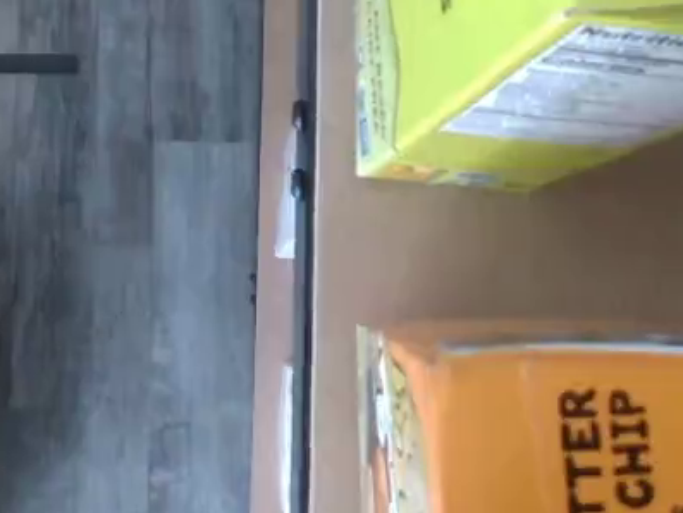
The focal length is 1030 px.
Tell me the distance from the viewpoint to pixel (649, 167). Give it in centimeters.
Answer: 28.8cm
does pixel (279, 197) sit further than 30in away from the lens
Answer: yes
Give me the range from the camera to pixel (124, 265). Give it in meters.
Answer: 0.987m
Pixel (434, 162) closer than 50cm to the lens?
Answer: yes
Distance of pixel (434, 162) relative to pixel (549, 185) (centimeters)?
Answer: 5.4cm
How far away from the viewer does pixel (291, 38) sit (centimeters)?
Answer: 94.5cm
